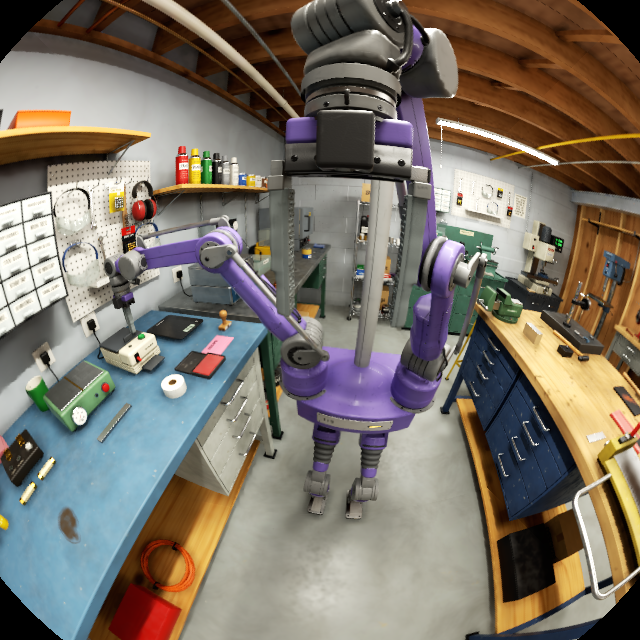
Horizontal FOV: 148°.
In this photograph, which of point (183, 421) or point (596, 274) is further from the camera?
point (596, 274)

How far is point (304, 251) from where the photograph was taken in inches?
78.78

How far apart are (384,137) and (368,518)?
146.5 centimetres

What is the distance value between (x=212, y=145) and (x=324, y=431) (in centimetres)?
182.9

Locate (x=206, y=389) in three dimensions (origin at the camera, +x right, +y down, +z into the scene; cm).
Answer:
(-32.3, 19.8, 63.4)

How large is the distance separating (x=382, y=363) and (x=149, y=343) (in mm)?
820

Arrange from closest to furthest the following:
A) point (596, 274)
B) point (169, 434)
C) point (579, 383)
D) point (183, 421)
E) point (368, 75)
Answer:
point (368, 75) → point (169, 434) → point (183, 421) → point (579, 383) → point (596, 274)

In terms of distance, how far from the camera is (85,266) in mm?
638

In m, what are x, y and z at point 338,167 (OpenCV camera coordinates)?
(0.010, -0.083, 0.117)

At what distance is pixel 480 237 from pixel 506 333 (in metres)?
2.27

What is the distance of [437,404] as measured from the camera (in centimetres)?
175.0

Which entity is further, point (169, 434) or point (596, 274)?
point (596, 274)

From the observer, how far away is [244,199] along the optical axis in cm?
192.4

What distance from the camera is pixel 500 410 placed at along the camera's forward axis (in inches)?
35.99

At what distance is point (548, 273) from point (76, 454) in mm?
4706

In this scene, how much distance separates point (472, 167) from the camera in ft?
7.33

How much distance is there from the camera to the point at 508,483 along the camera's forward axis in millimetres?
673

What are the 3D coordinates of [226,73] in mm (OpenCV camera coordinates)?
(-698, -1840, 1089)

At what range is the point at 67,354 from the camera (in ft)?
1.95

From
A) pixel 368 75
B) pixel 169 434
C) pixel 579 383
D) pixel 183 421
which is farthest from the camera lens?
pixel 579 383

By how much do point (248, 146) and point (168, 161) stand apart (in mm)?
1058

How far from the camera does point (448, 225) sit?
261.6 cm

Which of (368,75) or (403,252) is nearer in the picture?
(368,75)
